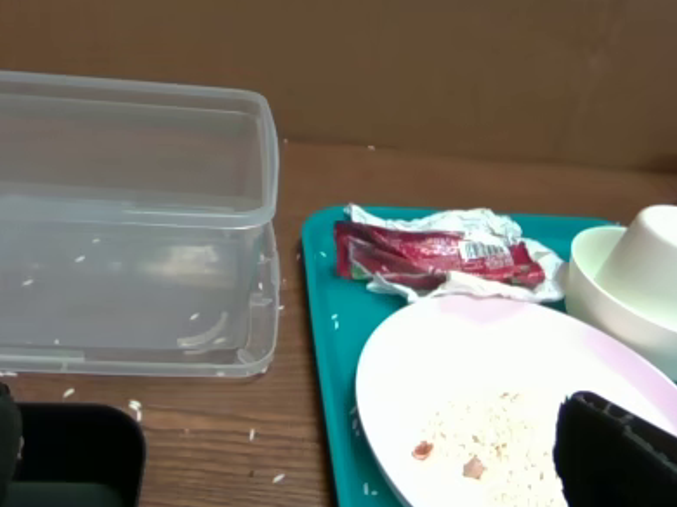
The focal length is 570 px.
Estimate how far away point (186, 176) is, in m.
0.45
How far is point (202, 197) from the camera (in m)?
0.46
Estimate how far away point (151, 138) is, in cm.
42.9
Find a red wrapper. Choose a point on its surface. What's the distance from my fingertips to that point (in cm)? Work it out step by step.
Where the fingertips would meet: pixel (284, 414), depth ≈ 9.5 cm
Red wrapper: pixel (410, 257), depth ≈ 37.8 cm
Forward = object depth − fingertip depth = 37.8 − 9.5 = 28.3 cm
Right of the fingertips ≈ 8.2 cm
Down from the fingertips ≈ -0.5 cm
Straight-line distance = √(forward² + right² + down²) = √(28.3² + 8.2² + (-0.5)²) = 29.5 cm
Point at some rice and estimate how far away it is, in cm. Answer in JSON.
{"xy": [486, 447], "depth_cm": 28.2}
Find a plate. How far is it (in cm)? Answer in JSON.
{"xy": [459, 346], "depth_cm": 33.8}
